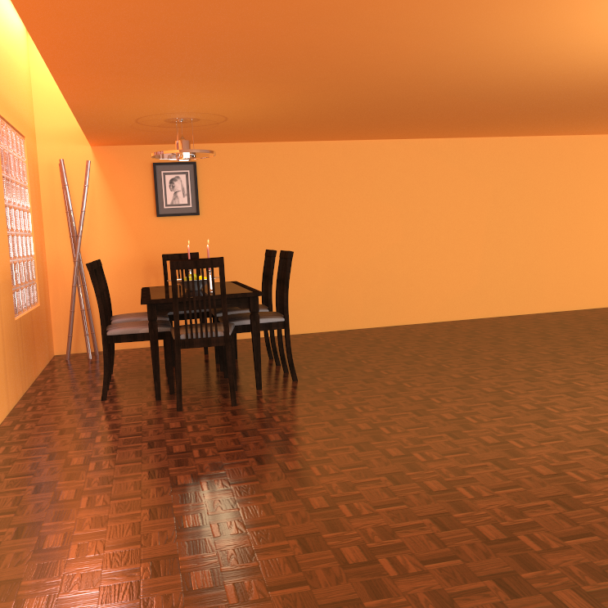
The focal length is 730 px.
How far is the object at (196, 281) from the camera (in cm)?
466.7
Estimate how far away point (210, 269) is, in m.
4.40
